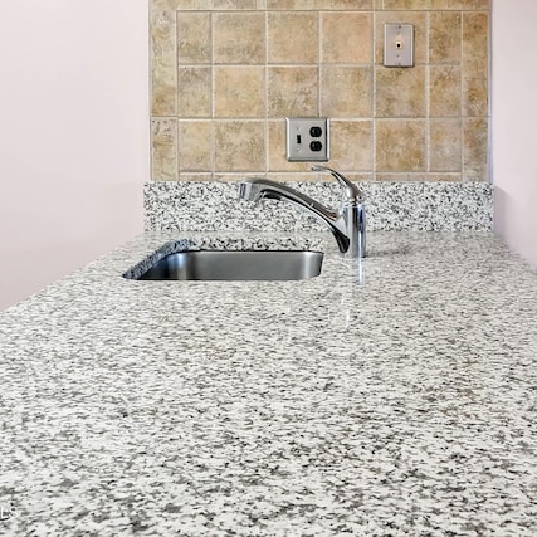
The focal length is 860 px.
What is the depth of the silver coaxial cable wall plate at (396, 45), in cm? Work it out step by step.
Endpoints: (398, 23), (398, 67)
Actual size: about 10.1 cm
Apparent size = 67 - 23 = 44 px
Distance = focal length * actual size / apparent size = 860 * 10.1 / 44 = 197.4 cm
